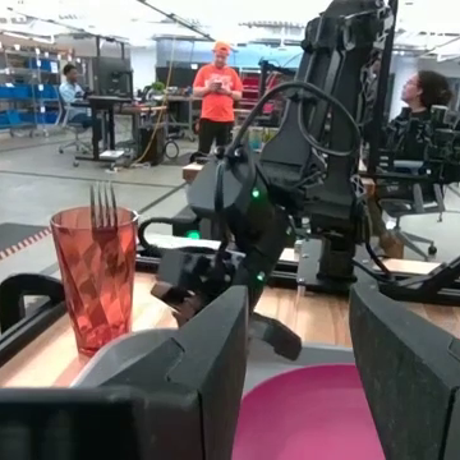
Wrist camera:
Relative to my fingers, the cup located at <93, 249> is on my left.
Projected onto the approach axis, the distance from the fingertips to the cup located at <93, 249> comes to 12 inches.
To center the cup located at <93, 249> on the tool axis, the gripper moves 8 inches left and 4 inches down.
